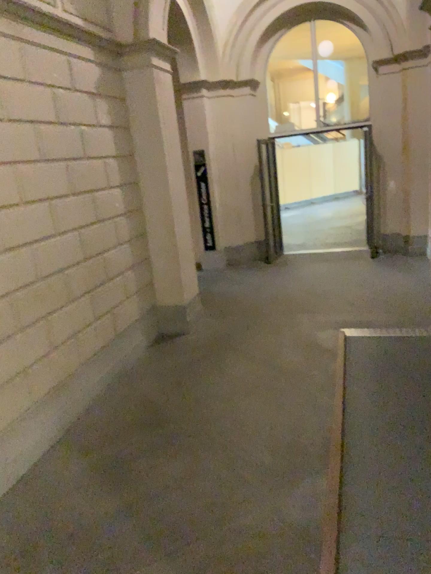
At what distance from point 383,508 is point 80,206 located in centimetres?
322

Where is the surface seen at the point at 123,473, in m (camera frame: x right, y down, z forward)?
(-0.59, 1.24, 3.10)

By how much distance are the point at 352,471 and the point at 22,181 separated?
280cm

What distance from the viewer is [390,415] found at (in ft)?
10.0

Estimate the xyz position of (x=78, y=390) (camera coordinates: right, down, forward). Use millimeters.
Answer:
(-1146, 924, 4059)

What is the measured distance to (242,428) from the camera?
3.46m

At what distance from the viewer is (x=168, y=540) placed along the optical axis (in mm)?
2525

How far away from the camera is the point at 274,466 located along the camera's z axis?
299cm

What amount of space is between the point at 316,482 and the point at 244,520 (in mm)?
488

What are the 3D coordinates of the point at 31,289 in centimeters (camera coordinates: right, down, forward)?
(-131, 6, 344)

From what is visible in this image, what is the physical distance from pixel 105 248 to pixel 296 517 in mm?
2953

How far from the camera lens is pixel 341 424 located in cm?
295

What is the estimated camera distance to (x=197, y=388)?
414 cm

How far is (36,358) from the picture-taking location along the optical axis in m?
3.47

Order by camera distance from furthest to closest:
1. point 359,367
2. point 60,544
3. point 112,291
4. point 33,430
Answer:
point 112,291 → point 359,367 → point 33,430 → point 60,544

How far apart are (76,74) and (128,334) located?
8.22 ft

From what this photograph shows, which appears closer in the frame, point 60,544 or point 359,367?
point 60,544

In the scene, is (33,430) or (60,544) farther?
(33,430)

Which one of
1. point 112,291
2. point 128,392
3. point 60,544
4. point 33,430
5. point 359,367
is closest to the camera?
point 60,544

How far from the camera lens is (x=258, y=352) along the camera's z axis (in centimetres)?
474

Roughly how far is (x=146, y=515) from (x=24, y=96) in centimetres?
290

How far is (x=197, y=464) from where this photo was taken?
3.11 m

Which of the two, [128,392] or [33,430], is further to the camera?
[128,392]
